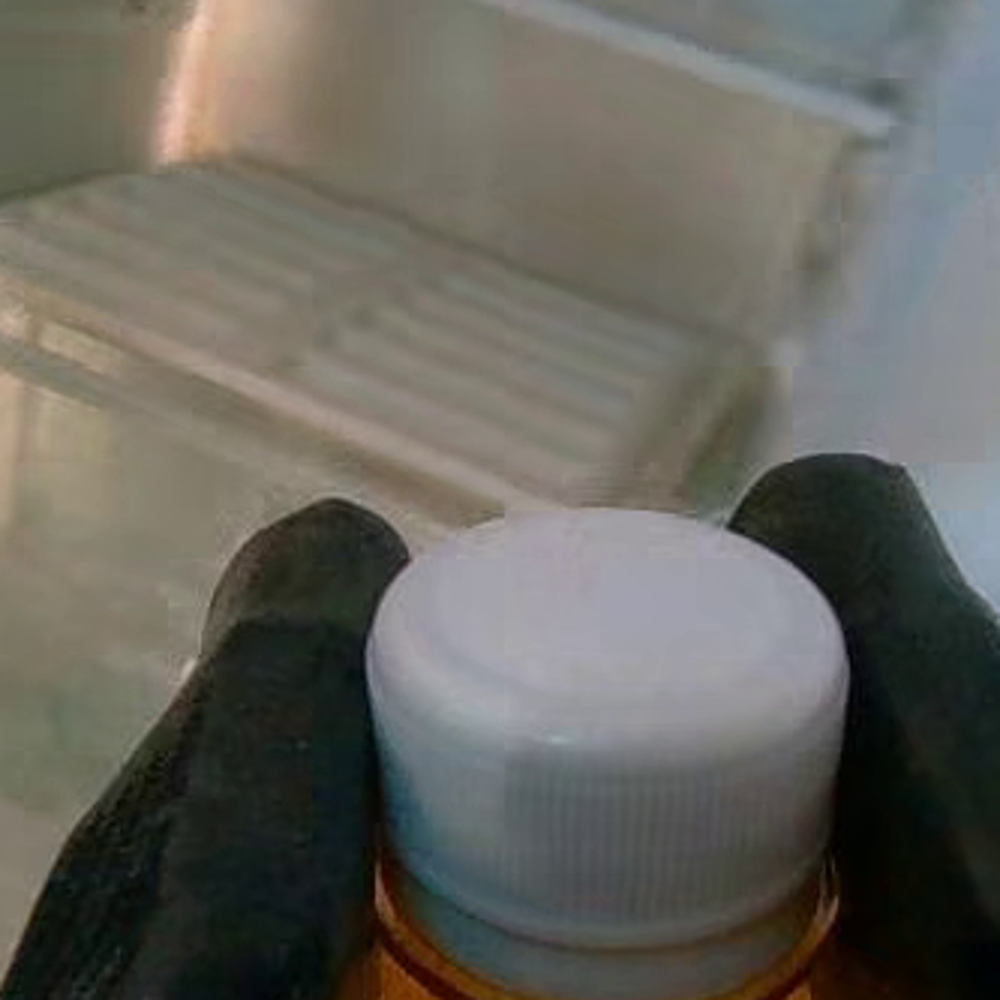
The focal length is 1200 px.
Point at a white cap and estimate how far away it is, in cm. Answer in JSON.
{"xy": [602, 707], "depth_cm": 6.3}
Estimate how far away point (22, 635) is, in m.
0.509
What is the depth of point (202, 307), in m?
0.419
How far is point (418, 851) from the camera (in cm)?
6.9
